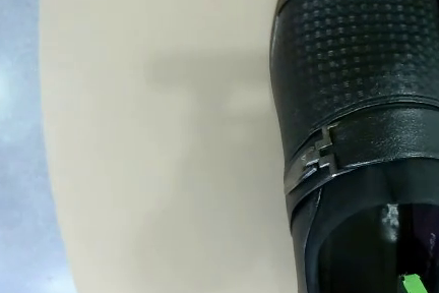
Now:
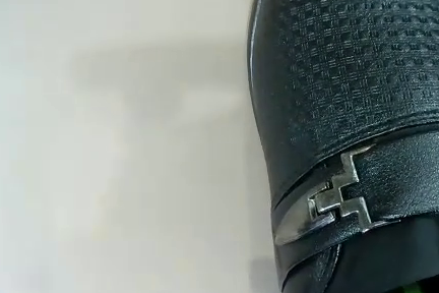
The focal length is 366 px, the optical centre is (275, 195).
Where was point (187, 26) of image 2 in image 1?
[225, 42]
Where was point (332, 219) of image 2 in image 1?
[315, 170]
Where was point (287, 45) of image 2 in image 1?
[292, 54]
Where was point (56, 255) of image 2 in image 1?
[123, 213]
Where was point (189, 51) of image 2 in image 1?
[227, 59]
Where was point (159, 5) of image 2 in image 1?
[203, 26]
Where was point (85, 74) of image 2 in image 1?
[151, 76]
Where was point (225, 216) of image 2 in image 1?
[254, 183]
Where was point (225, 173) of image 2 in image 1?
[254, 150]
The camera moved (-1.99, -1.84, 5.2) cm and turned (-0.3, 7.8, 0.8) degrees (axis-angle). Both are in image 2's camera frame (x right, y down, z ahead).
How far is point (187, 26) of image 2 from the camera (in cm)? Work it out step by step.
In image 1: (225, 42)
Lens distortion: too large to triangulate
Depth ≈ 14.2 cm
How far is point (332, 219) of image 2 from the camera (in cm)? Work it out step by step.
In image 1: (315, 170)
Lens distortion: small
With the camera's turn undone = (315, 170) rotated by (0.3, -7.8, -0.8) degrees = (265, 168)
Disparity in x = 265 - 332 = -67 px
Pixels from centre = 265 - 275 = -10 px
Depth = (focal length × move right - pixels from centre × move ahead) / disparity = (366 × (-1.99) - (-10) × 5.2) / (-67) = (-728.34 - (-52)) / (-67) = -676.34 / (-67) = 10.1 cm
